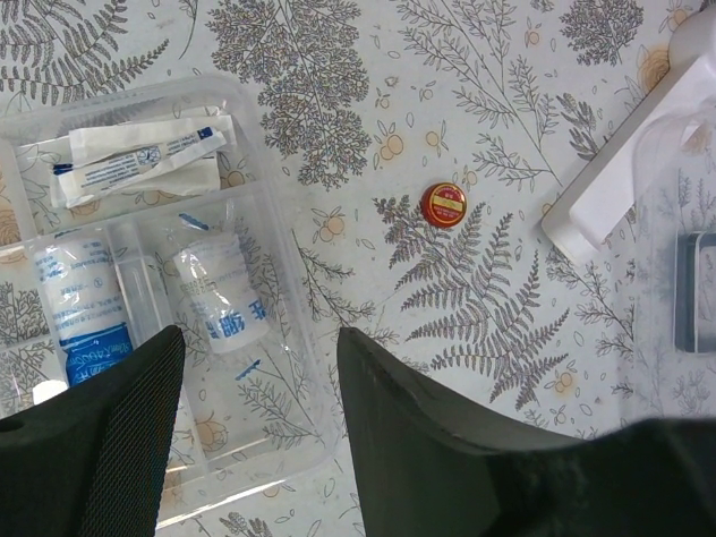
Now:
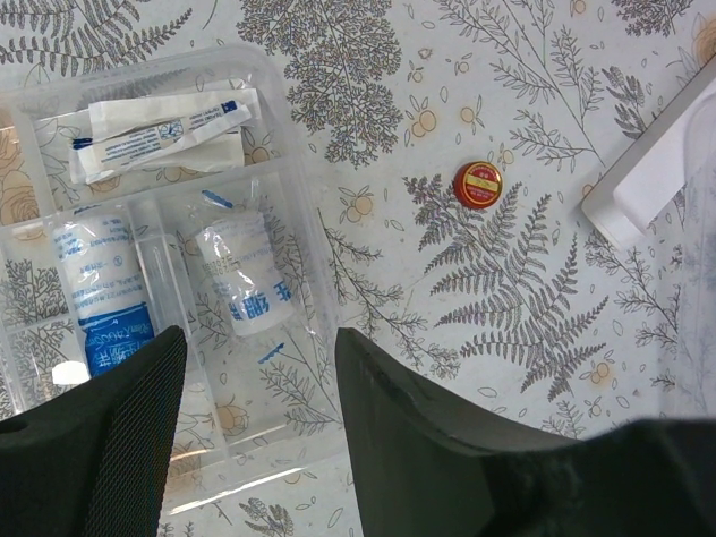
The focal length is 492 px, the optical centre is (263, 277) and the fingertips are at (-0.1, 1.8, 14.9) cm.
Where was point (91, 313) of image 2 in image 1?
[72, 333]
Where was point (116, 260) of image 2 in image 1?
[96, 281]
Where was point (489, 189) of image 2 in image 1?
[454, 209]
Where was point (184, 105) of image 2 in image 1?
[161, 132]
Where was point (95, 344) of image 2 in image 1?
[76, 364]
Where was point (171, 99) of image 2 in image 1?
[149, 125]
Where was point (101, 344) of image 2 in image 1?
[82, 364]
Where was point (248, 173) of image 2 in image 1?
[224, 196]
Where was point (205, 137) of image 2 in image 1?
[182, 162]
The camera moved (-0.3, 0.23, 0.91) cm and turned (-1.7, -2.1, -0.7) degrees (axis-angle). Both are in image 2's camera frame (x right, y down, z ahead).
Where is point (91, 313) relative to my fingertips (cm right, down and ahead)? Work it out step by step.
Match in image 1: (72, 333)
Lens distortion: small
Corrected for the turn = (72, 333) rotated by (1.7, 2.1, 0.7) degrees = (92, 315)
Parallax in y = 315 - 313 = 2 px, too small to triangulate
Depth by eye: about 21.2 cm
Right of the camera = (x - centre x) * depth / focal length = (91 - 263) * 21.2 / 492 = -7.4 cm
Down from the camera = (y - centre y) * depth / focal length = (313 - 277) * 21.2 / 492 = 1.6 cm
From the fingertips = (right, down, depth) - fingertips = (-7.4, 1.6, 21.2) - (-0.1, 1.8, 14.9) = (-7.3, -0.2, 6.3) cm
Would closing now pinch that exact spot? no
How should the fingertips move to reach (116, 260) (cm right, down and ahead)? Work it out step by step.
Match in image 1: (96, 281)
Lens distortion: small
Corrected for the turn = (96, 281) rotated by (1.7, 2.1, 0.7) degrees = (116, 265)
Parallax in y = 265 - 260 = 5 px, too small to triangulate
Depth by eye: about 21.5 cm
Right of the camera = (x - centre x) * depth / focal length = (116 - 263) * 21.5 / 492 = -6.4 cm
Down from the camera = (y - centre y) * depth / focal length = (260 - 277) * 21.5 / 492 = -0.7 cm
From the fingertips = (right, down, depth) - fingertips = (-6.4, -0.7, 21.5) - (-0.1, 1.8, 14.9) = (-6.3, -2.5, 6.6) cm
Would closing now pinch that exact spot? no
